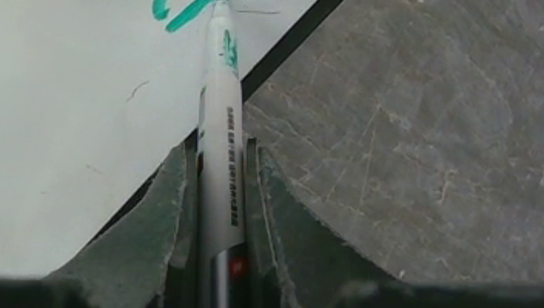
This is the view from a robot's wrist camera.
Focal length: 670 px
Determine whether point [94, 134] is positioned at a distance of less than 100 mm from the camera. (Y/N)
N
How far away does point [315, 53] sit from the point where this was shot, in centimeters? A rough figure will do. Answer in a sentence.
The depth of point [315, 53] is 35 cm.
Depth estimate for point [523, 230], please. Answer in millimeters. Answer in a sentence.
From the lens, point [523, 230] is about 451 mm away.
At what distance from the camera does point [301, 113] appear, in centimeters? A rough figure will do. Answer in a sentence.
From where the picture was taken, point [301, 113] is about 36 cm away.
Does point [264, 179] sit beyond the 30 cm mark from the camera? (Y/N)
N
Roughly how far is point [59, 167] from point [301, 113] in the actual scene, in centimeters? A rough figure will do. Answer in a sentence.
As the crow flies, point [59, 167] to point [301, 113] is 16 cm.
